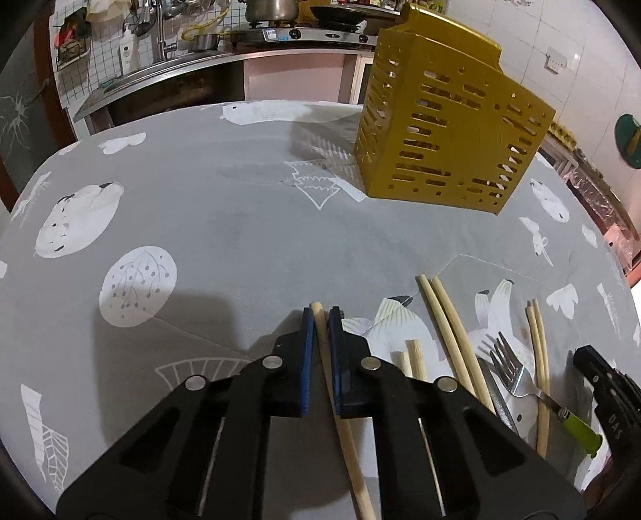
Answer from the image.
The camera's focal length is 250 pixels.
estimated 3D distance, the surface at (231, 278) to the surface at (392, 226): 114 mm.
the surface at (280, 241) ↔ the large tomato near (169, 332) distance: No large tomato in this image.
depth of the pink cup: Not in frame.
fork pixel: (517, 376)
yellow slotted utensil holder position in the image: (448, 135)
